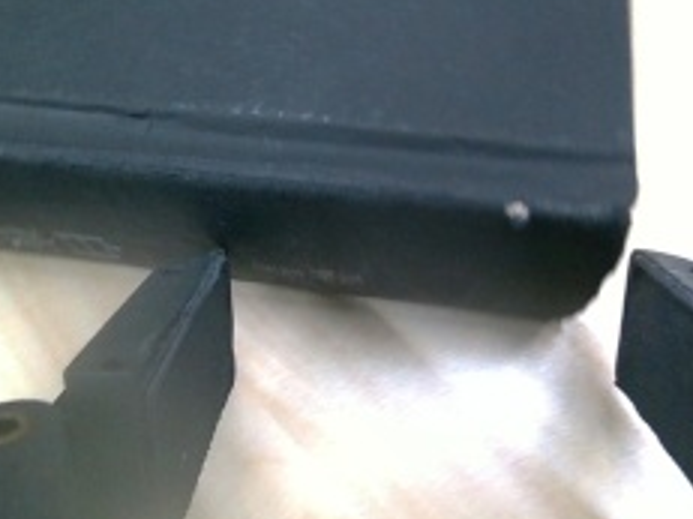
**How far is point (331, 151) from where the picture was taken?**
9.0 cm.

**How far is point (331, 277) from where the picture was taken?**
10.3 cm.

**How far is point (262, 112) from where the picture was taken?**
9.3 cm.

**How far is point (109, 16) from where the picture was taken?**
9.9 cm.

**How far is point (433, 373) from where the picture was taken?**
12.9 cm.

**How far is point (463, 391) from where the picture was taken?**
12.8 cm.

